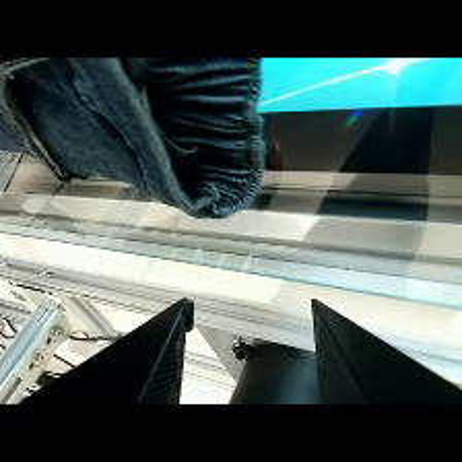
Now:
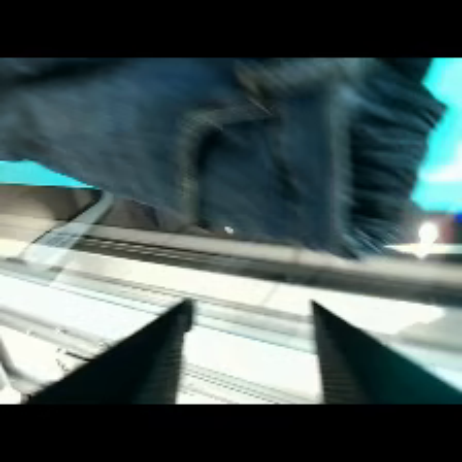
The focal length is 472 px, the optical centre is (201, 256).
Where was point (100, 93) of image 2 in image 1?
out of view
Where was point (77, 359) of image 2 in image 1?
[30, 290]
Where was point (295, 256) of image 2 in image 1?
hidden
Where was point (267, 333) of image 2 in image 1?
[192, 255]
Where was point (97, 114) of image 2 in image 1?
out of view
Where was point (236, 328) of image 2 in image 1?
[163, 253]
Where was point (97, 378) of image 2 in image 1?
on the gripper
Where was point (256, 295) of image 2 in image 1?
[173, 222]
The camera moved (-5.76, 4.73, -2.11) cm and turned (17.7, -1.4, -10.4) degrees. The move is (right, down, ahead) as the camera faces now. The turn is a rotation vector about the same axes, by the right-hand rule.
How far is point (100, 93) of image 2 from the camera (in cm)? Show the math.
Match in image 1: out of view, so can't triangulate
Estimated depth ≈ 27.5 cm
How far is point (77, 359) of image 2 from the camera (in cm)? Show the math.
Match in image 1: (30, 290)
Lens distortion: small
Corrected for the turn = (30, 290) rotated by (-17.7, 1.4, 10.4) degrees = (16, 410)
Parallax in x = 16 - 77 = -61 px
Pixels from centre = 16 - 201 = -185 px
Depth = (focal length · move right - pixels from centre · move ahead) / parallax = (472 · (-5.76) - (-185) · (-2.11)) / (-61) = (-2718.72 - 390.35) / (-61) = -3109.07 / (-61) = 51.0 cm
